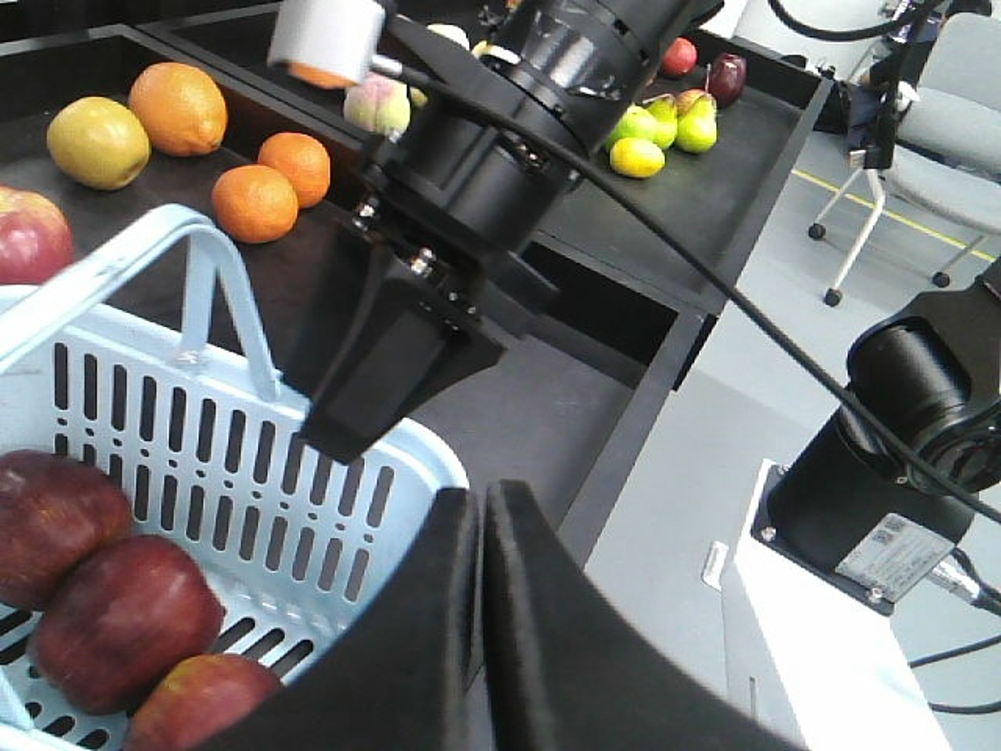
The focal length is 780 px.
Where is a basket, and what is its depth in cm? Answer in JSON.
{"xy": [297, 535], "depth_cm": 45.0}
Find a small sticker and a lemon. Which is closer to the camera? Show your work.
Small sticker: pixel (895, 556), depth ≈ 45.9 cm
Lemon: pixel (96, 140), depth ≈ 70.3 cm
Depths: 45.9 < 70.3
Answer: small sticker
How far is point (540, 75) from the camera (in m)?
0.28
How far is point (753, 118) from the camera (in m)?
1.54
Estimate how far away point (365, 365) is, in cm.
29.7
